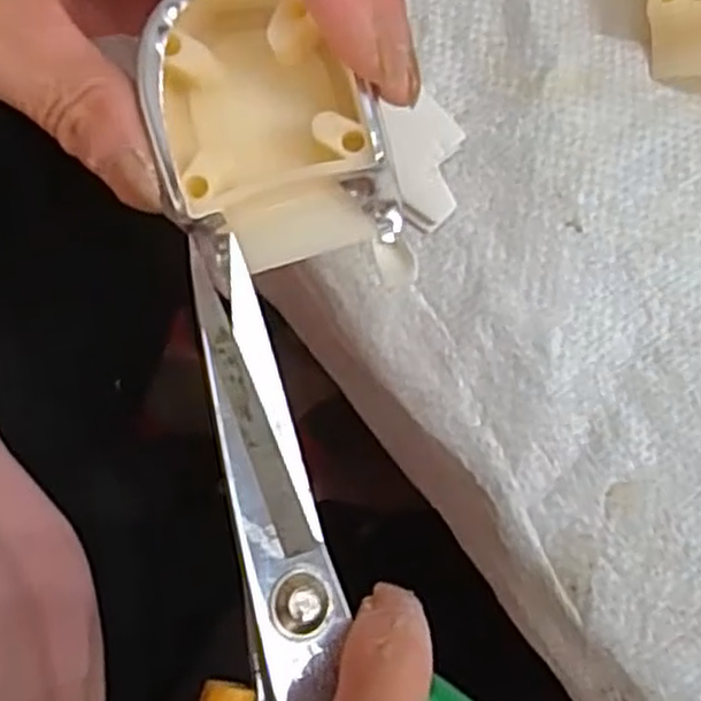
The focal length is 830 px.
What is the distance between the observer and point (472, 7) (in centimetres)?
24.8

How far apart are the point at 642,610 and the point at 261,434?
121mm

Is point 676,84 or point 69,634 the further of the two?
point 69,634

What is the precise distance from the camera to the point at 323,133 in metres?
0.171

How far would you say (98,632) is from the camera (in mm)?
296

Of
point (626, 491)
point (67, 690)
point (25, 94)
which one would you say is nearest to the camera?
point (25, 94)

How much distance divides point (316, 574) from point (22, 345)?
29.2 centimetres

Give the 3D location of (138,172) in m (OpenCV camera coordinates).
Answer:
(-0.043, -0.037, 0.171)

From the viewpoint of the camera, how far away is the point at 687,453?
228mm

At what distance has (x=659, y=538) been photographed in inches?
8.93

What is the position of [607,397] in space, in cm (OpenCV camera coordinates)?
(7.2, 1.3, 23.1)

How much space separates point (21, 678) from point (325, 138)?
0.178 metres

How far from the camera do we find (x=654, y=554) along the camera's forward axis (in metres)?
0.226

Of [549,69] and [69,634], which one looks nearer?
[549,69]

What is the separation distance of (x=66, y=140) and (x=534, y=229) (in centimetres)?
12.8

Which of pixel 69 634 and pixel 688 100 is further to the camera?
pixel 69 634

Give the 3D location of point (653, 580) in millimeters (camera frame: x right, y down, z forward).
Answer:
(82, 61, 226)

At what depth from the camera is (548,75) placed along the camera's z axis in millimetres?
239

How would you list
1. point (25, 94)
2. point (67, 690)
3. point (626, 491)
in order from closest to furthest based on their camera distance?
point (25, 94), point (626, 491), point (67, 690)

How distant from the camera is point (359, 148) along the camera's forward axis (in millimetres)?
172

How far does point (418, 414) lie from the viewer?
0.240 meters

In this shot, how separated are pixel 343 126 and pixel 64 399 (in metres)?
0.293
